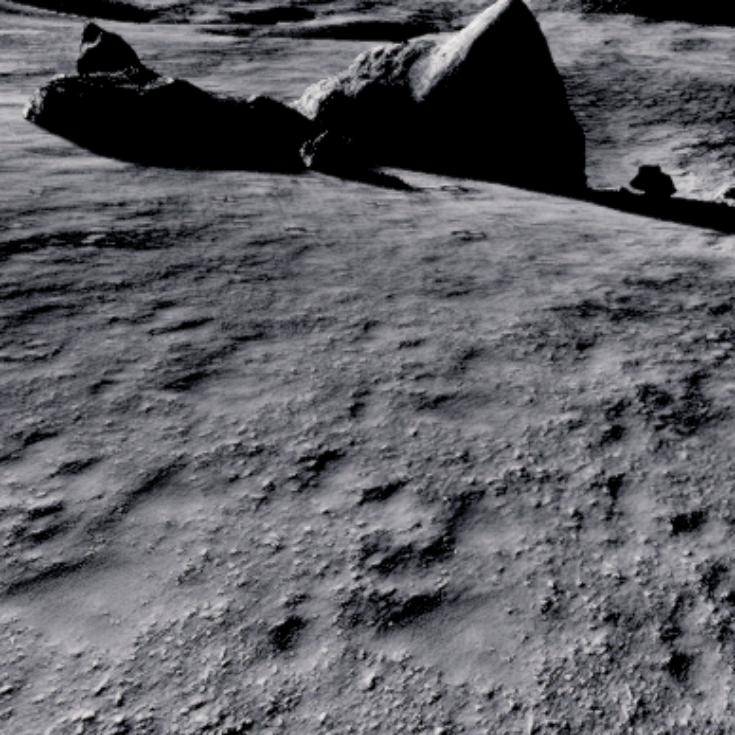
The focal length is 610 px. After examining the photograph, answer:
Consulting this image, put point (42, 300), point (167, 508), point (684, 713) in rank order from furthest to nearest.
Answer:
point (42, 300)
point (167, 508)
point (684, 713)

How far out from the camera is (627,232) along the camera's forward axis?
18501 millimetres

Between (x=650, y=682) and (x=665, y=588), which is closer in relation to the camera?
(x=650, y=682)

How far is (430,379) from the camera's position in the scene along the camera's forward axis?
10406 millimetres

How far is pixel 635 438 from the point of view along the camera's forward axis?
8.93 m

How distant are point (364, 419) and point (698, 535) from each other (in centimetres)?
503

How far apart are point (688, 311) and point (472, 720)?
35.4ft

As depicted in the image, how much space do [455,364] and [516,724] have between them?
658cm

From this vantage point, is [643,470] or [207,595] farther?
[643,470]

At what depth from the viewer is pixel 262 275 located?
14.0m

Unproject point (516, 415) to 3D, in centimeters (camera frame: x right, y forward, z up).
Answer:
(240, 948, -80)

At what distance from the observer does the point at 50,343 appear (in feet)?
37.5

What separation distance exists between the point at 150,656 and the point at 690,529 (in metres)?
6.55

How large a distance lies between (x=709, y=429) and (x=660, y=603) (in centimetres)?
392

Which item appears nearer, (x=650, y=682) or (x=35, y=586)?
(x=650, y=682)

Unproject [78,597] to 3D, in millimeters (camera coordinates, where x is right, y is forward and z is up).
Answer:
(-3114, 6722, -2543)

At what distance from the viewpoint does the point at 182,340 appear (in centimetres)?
1157

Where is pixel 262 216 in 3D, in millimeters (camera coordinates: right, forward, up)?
(-2653, 17160, 3826)

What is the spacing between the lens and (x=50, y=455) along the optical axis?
8.84 meters

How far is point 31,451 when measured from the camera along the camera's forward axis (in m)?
8.92

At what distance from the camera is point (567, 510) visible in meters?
7.64

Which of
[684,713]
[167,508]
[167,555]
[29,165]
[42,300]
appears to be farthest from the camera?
[29,165]

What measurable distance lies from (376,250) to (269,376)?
19.4 ft
